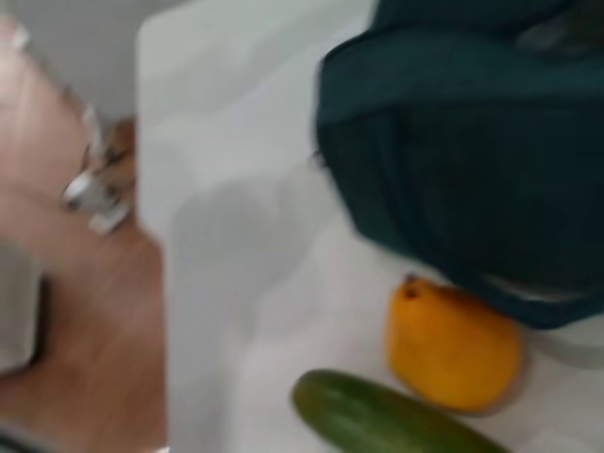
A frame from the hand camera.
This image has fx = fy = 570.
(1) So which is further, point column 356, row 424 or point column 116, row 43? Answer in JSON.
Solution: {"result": "point column 116, row 43"}
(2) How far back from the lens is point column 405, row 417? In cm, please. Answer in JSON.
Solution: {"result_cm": 32}
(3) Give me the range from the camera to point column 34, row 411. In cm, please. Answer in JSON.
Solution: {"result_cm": 152}
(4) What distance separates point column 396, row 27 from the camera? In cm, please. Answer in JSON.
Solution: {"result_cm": 34}
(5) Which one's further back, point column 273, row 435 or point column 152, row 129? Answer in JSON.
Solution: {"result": "point column 152, row 129"}
